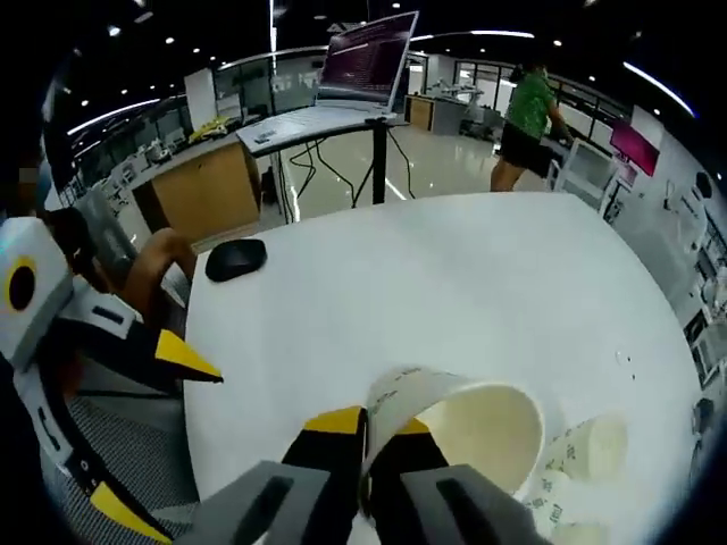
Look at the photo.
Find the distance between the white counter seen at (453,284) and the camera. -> Its depth is about 294 millimetres.
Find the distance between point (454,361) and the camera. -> Its depth is about 227 millimetres.
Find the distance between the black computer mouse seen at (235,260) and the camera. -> Its depth is about 291 millimetres.
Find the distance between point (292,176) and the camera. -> Its depth is about 2104 millimetres.
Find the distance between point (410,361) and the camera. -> Its depth is about 229 millimetres.
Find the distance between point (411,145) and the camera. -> Its depth is about 2825 millimetres.
